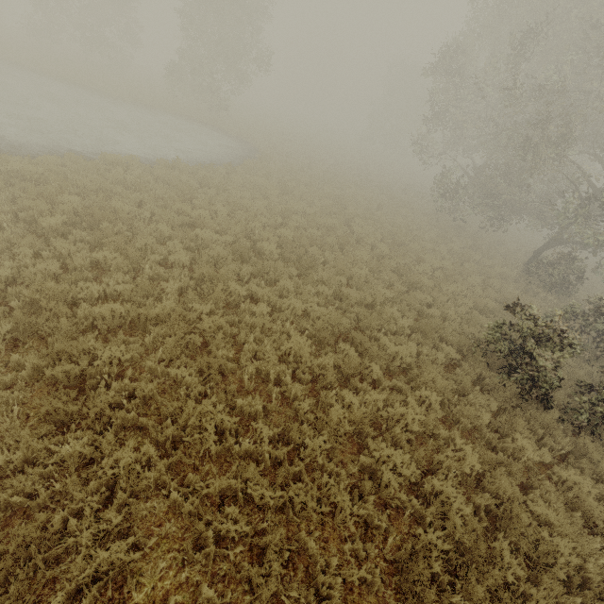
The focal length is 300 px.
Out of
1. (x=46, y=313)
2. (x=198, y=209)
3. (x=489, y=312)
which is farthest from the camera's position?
(x=489, y=312)

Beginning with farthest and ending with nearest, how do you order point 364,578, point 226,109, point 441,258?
1. point 226,109
2. point 441,258
3. point 364,578

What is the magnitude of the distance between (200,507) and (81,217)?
8.31m

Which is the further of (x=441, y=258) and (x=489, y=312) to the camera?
(x=441, y=258)

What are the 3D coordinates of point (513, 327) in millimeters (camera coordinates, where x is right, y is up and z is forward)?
(5892, -722, 8398)

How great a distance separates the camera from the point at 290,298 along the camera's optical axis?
842cm

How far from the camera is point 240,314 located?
750cm

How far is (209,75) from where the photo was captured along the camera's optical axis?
24.6 metres

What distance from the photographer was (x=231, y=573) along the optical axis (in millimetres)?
3711

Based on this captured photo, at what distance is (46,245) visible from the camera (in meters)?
7.18

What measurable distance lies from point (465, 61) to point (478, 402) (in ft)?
74.9

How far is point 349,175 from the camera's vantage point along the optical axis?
85.7ft

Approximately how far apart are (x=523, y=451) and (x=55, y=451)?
8329 mm

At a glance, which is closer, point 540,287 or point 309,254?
point 309,254

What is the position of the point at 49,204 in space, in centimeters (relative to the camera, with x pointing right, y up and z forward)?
(-655, 253, 784)

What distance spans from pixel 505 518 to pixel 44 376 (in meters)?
7.63

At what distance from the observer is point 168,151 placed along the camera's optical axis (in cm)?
1706

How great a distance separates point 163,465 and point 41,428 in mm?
1813

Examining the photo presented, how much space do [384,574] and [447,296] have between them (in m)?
9.52

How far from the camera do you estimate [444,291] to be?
11.9m

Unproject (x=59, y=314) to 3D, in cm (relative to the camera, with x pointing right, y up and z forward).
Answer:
(-431, -23, 537)

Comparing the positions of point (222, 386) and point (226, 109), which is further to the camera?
point (226, 109)

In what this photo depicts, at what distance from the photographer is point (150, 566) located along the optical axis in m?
3.33
